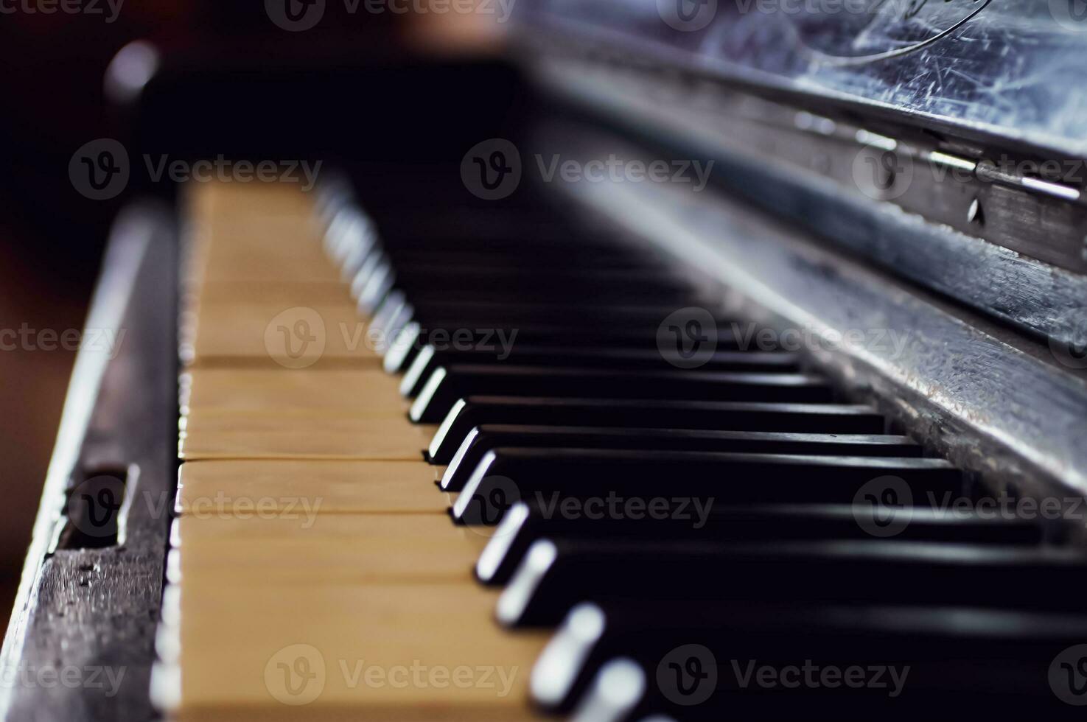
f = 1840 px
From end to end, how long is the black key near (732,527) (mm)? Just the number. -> 93
